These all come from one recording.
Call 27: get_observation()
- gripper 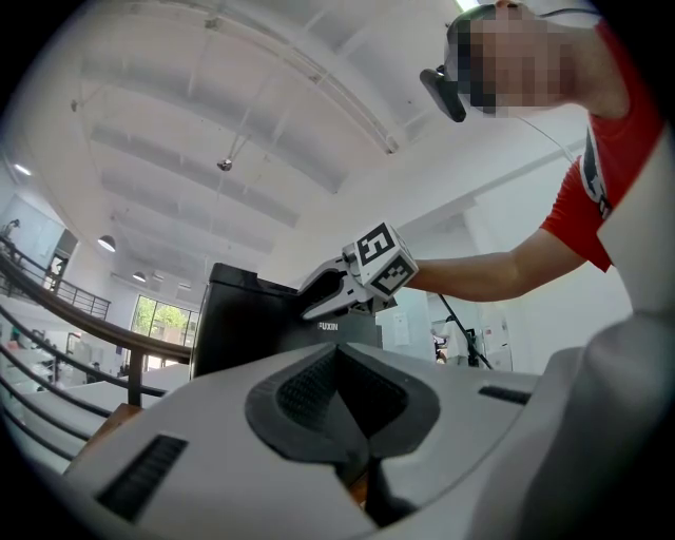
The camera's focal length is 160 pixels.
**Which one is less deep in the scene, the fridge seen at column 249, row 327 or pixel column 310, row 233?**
fridge seen at column 249, row 327

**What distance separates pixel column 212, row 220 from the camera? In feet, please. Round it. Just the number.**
10

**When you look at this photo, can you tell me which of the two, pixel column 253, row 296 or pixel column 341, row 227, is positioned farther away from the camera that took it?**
pixel column 341, row 227

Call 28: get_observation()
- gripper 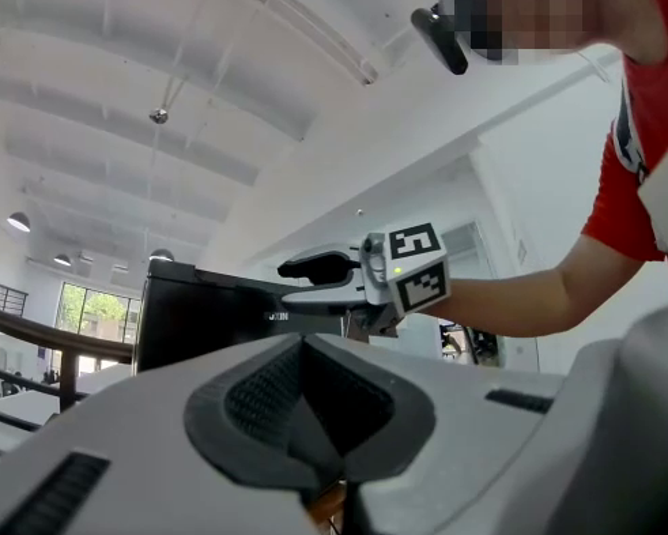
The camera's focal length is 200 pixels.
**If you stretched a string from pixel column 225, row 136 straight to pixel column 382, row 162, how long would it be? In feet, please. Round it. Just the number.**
8

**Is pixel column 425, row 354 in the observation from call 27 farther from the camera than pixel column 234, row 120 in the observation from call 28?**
yes

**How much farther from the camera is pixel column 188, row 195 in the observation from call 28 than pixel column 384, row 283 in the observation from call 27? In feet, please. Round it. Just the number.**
10

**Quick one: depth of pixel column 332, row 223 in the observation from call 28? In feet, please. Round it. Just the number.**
7

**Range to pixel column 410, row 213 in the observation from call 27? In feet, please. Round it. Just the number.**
5

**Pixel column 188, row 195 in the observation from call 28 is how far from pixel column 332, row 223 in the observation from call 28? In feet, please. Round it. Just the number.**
10

